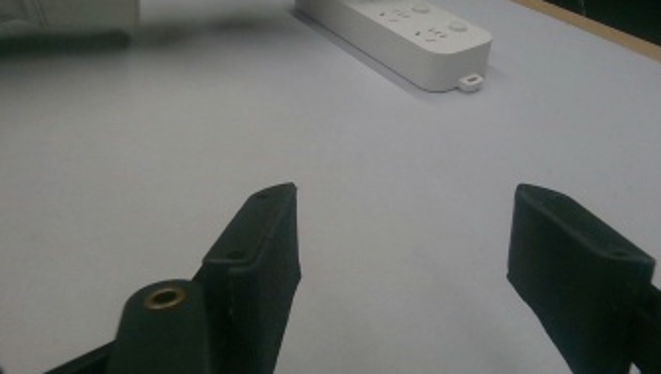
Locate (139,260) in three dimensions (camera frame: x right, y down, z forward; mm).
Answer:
(-84, 32, 195)

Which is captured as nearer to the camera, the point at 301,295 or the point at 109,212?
the point at 301,295

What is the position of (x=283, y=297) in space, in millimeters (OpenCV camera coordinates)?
(-9, 23, 89)

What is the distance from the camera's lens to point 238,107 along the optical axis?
0.941 ft

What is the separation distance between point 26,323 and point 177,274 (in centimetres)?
5.5

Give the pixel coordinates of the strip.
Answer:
(404, 34)

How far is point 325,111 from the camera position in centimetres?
28.9

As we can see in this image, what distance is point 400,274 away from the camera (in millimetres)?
194

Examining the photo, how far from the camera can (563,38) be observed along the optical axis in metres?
0.404

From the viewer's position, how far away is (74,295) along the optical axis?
18.1cm

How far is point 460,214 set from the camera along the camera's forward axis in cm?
22.3

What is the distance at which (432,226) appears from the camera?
217 mm

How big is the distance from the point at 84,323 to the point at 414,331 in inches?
5.11

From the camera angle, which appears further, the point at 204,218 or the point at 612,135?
the point at 612,135

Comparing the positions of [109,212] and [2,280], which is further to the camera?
[109,212]

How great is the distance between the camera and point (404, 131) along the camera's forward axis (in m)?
0.277

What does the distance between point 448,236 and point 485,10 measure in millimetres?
332

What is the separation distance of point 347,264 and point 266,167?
79mm
